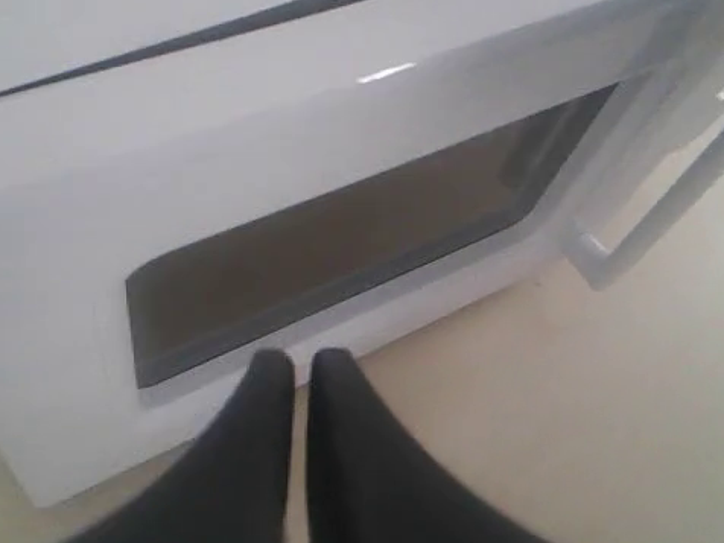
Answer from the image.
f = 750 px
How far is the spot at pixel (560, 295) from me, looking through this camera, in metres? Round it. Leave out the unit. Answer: 0.50
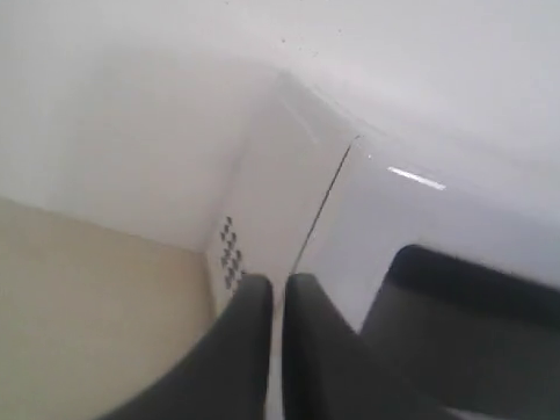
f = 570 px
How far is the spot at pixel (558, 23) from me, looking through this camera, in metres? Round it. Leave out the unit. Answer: 0.70
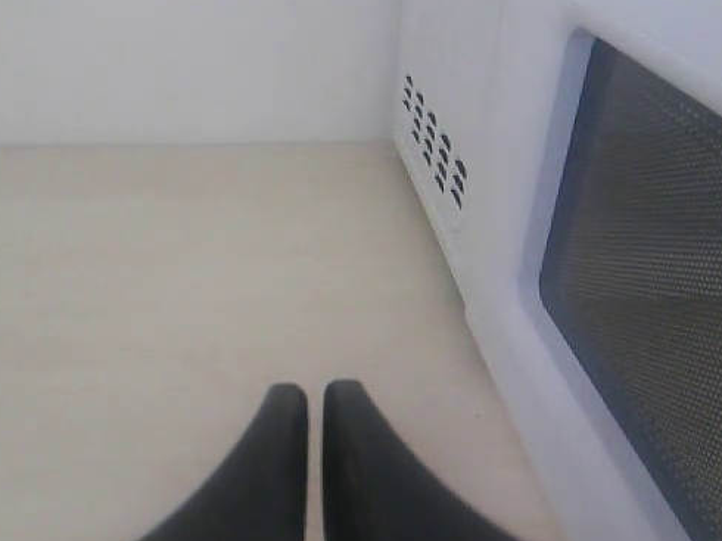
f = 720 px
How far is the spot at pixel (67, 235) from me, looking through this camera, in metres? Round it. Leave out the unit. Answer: 0.52
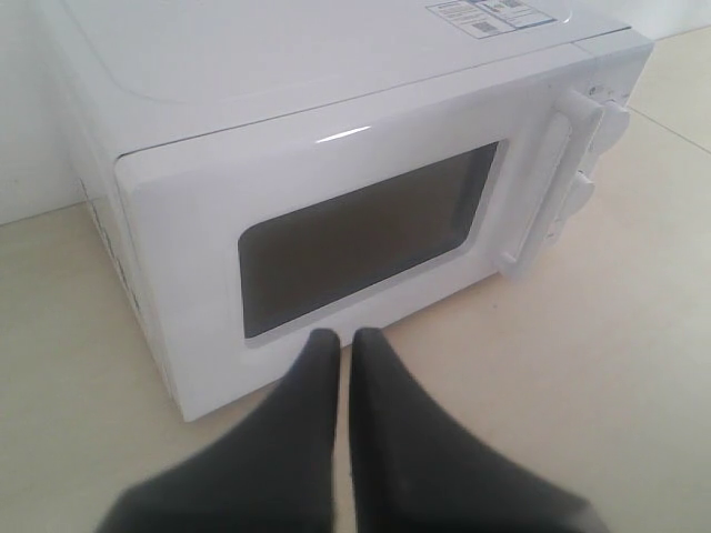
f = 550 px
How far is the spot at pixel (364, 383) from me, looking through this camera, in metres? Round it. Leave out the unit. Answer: 0.10
